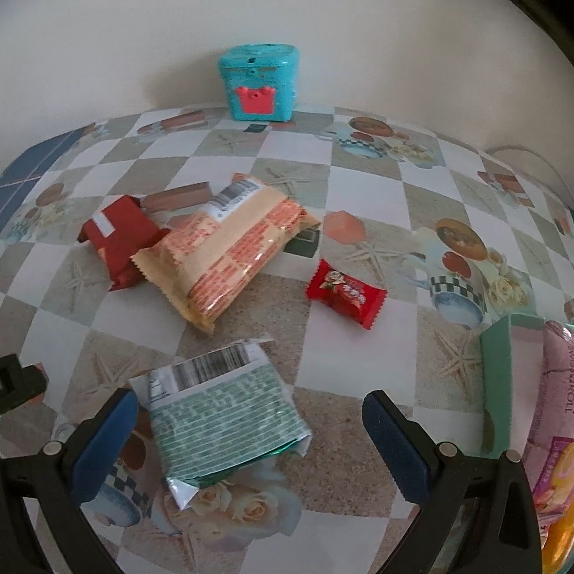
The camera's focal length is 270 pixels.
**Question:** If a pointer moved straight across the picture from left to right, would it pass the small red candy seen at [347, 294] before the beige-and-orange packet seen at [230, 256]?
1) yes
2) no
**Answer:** 2

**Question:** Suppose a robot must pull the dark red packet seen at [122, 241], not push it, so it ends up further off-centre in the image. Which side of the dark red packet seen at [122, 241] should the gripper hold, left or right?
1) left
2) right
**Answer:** 1

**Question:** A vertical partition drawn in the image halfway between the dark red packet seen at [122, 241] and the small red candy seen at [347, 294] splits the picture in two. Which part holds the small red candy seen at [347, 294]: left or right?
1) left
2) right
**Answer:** 2

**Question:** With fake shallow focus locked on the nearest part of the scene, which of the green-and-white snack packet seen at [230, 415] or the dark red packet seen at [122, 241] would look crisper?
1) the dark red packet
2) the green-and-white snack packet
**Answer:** 2

